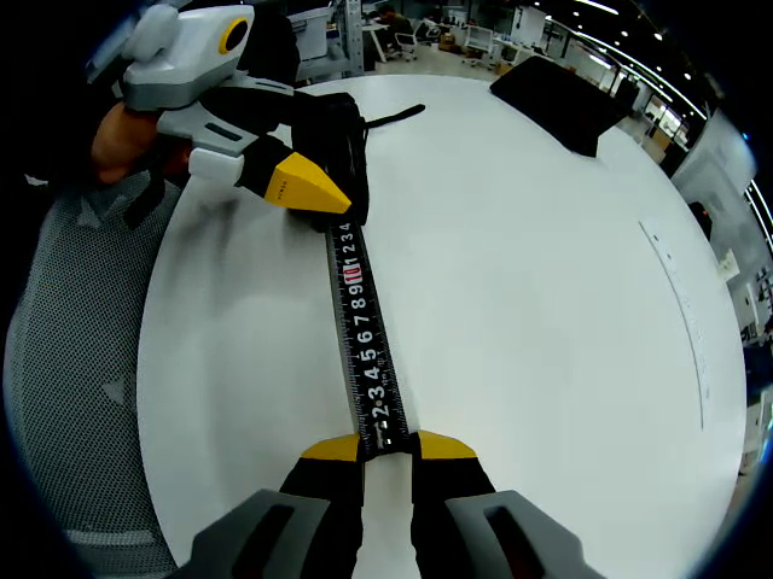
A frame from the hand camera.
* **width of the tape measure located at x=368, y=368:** 2 centimeters
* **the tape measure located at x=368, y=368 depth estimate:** 12 centimeters
